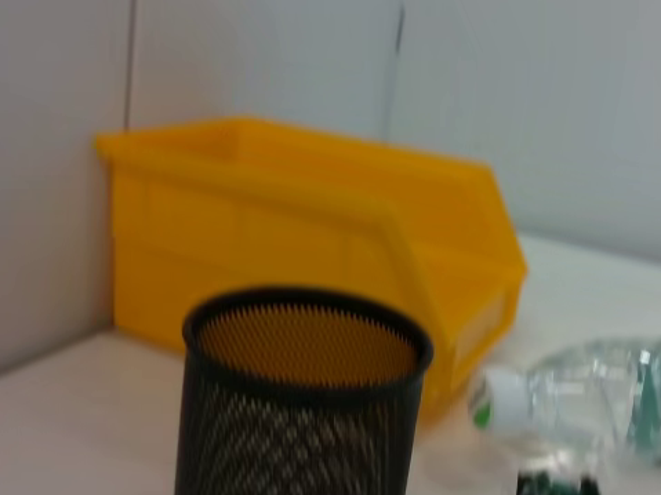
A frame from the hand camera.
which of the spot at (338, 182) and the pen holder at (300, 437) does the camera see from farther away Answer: The spot at (338, 182)
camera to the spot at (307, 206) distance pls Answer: 0.400 meters
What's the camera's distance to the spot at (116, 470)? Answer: 0.367 meters
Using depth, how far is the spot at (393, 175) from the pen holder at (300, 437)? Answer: 0.285 meters
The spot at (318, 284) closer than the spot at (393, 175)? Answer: Yes
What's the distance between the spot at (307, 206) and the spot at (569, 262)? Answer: 0.396 meters
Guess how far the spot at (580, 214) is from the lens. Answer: 0.795 meters
